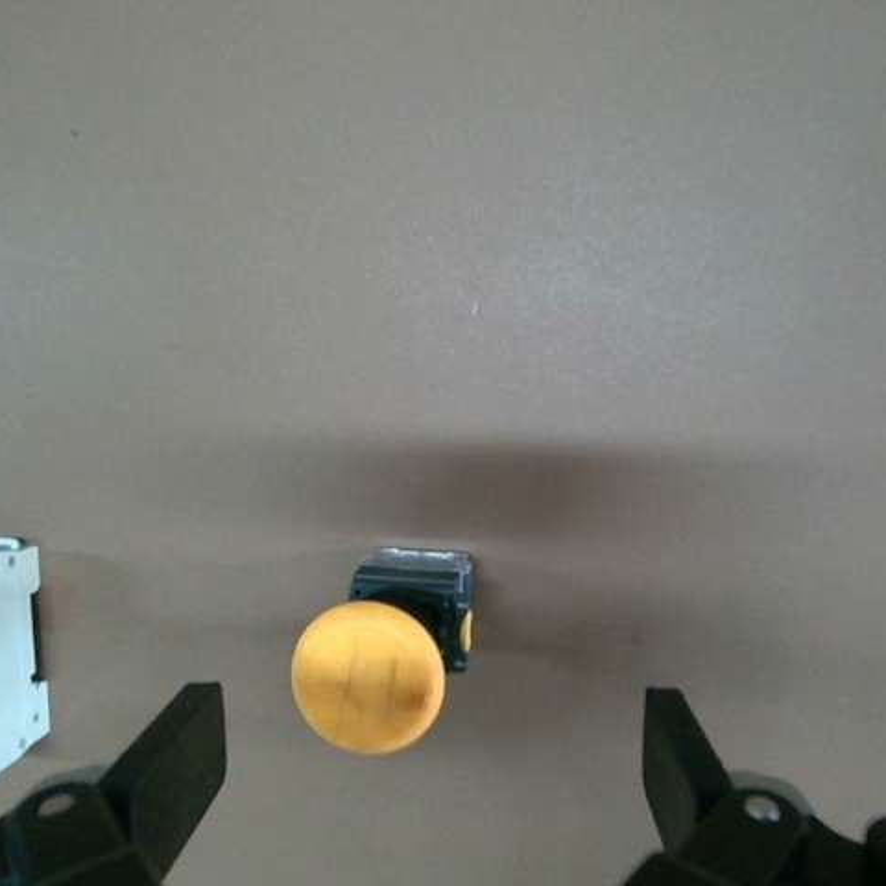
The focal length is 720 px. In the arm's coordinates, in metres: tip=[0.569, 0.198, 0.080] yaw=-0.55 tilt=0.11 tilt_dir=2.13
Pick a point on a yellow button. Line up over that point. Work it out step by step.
Yellow button: at (366, 665)
Going straight down, the gripper lands at: (449, 682)
Gap right in the image ≈ -0.020 m
Gap up in the image ≈ 0.005 m
Image right, in the arm's axes = (cos(yaw), sin(yaw)) = (cos(-0.55), sin(-0.55)) = (0.853, -0.523)
Image up, in the arm's axes = (-sin(yaw), cos(yaw)) = (0.523, 0.853)
Move = gap right × image right + gap up × image up = -0.020 × (0.853, -0.523) + 0.005 × (0.523, 0.853) = (-0.014, 0.015) m
New position = tip + move = (0.569, 0.198) + (-0.014, 0.015) = (0.555, 0.213) m
Distance to move = √((-0.014)² + 0.015²) = 0.021 m
Lined up already (within 0.02 m)? 0.021 ≥ 0.02, so no
